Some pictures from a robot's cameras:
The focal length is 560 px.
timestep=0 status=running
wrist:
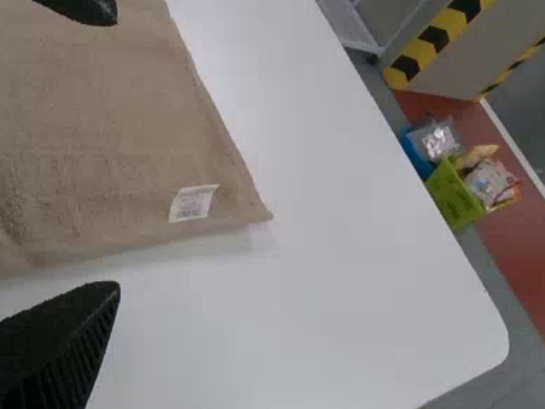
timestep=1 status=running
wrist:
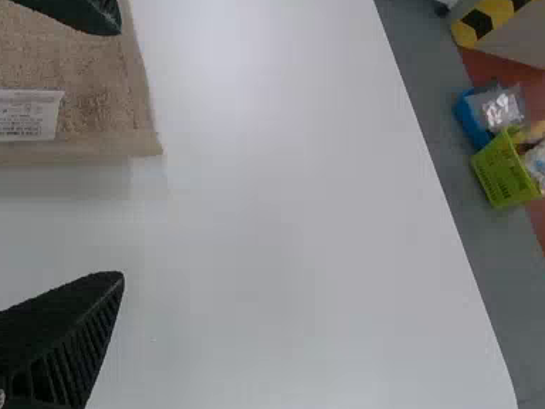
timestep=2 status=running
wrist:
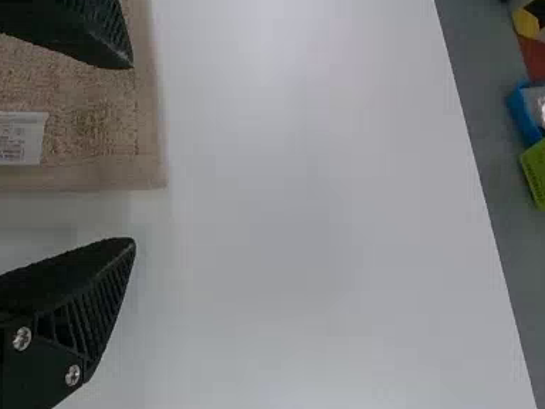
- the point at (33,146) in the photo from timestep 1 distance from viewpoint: 23.6 centimetres
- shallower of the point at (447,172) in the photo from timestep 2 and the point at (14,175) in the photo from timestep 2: The point at (14,175) in the photo from timestep 2
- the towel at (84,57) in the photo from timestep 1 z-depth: 26.7 centimetres
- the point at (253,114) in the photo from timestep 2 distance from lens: 26.5 centimetres
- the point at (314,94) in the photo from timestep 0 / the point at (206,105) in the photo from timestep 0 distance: 13.7 centimetres
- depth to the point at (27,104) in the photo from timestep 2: 21.1 centimetres
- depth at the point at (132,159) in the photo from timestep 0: 36.0 centimetres
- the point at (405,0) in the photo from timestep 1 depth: 213.3 centimetres
